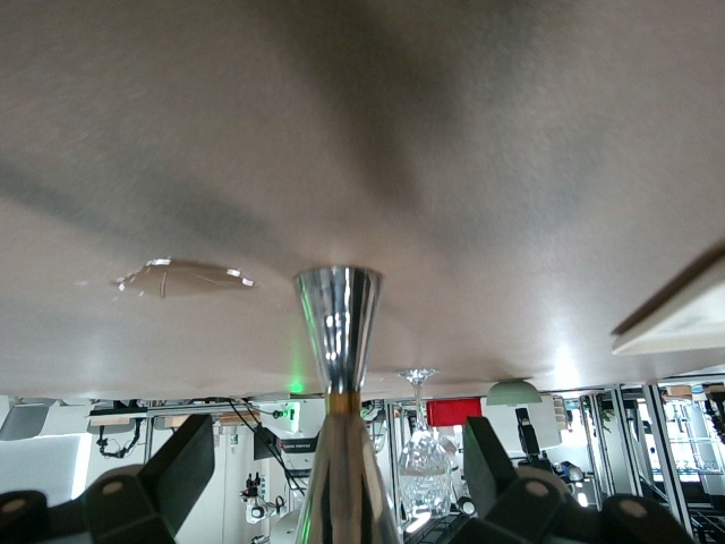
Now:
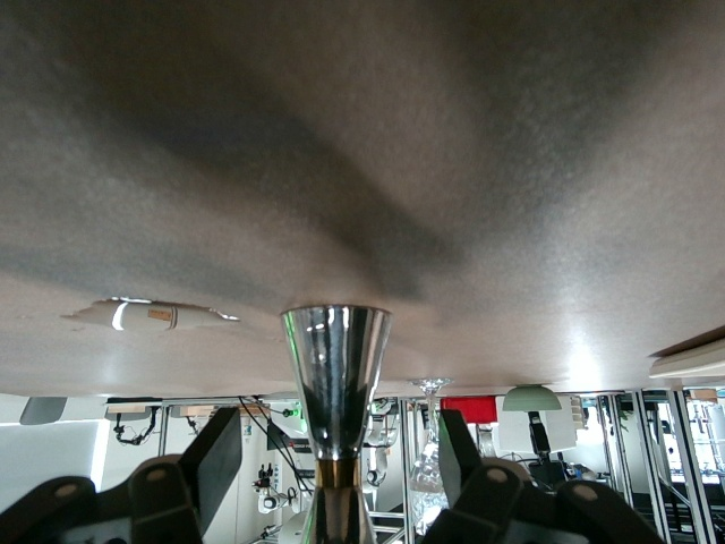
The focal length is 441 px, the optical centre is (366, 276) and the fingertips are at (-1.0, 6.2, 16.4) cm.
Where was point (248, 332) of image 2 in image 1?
[260, 301]
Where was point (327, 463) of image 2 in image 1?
[334, 396]
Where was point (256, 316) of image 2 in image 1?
[270, 280]
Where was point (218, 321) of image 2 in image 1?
[233, 286]
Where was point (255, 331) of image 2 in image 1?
[267, 299]
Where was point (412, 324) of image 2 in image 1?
[402, 290]
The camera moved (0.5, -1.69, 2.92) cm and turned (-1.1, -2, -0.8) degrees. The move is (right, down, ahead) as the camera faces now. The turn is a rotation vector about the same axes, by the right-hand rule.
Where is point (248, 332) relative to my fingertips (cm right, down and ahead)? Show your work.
Match in image 1: (260, 301)
Lens distortion: small
Corrected for the turn = (260, 301) rotated by (1.1, 2, 0.8) degrees = (276, 291)
Disparity in y = 291 - 332 = -41 px
Pixels from centre = 291 - 276 = 15 px
Depth = (focal length * move down - pixels from centre * move ahead) / disparity = (441 * (-1.69) - 15 * 2.92) / (-41) = (-745.29 - 43.8) / (-41) = -789.09 / (-41) = 19.2 cm
Right of the camera = (x - centre x) * depth / focal length = (248 - 366) * 19.2 / 441 = -5.1 cm
Down from the camera = (y - centre y) * depth / focal length = (332 - 276) * 19.2 / 441 = 2.4 cm
From the fingertips = (right, down, depth) - fingertips = (-5.1, 2.4, 19.2) - (-1.0, 6.2, 16.4) = (-4.1, -3.8, 2.8) cm
Is that point where the fingertips would close? no
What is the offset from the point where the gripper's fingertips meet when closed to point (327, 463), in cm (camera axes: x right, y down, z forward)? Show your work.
Match in image 1: (334, 396)
Lens distortion: small
Corrected for the turn = (334, 396) rotated by (1.1, 2, 0.8) degrees = (348, 386)
Disparity in y = 386 - 463 = -77 px
Pixels from centre = 386 - 276 = 110 px
Depth = (focal length * move down - pixels from centre * move ahead) / disparity = (441 * (-1.69) - 110 * 2.92) / (-77) = (-745.29 - 321.2) / (-77) = -1066.49 / (-77) = 13.9 cm
Right of the camera = (x - centre x) * depth / focal length = (327 - 366) * 13.9 / 441 = -1.2 cm
Down from the camera = (y - centre y) * depth / focal length = (463 - 276) * 13.9 / 441 = 5.9 cm
From the fingertips = (right, down, depth) - fingertips = (-1.2, 5.9, 13.9) - (-1.0, 6.2, 16.4) = (-0.2, -0.3, -2.5) cm
Is that point where the fingertips would close? yes
